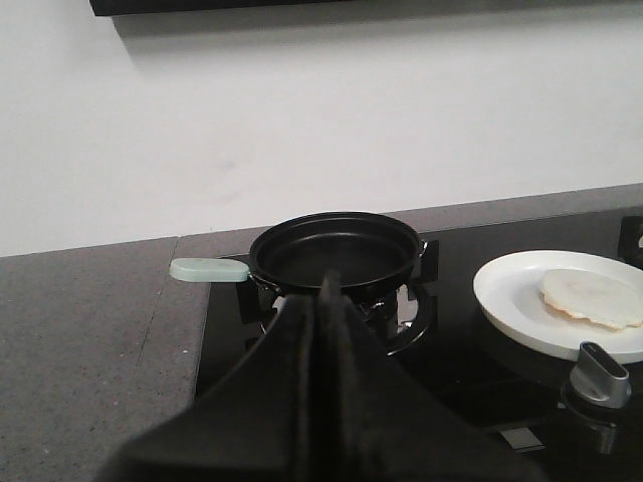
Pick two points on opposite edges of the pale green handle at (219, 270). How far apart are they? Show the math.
Actual span ~ 6.3 cm
Endpoints: (170, 270), (248, 270)
Span in pixels = 248 - 170 = 78 px
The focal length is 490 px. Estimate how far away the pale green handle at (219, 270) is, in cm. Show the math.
Depth = focal length * actual span / span in pixels = 490 * 6.3 / 78 = 39.6 cm
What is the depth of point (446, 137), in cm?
75.6
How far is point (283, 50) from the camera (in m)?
0.672
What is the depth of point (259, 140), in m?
0.720
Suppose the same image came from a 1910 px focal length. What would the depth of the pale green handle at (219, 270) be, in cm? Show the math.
Depth = focal length * actual span / span in pixels = 1910 * 6.3 / 78 = 154.3 cm
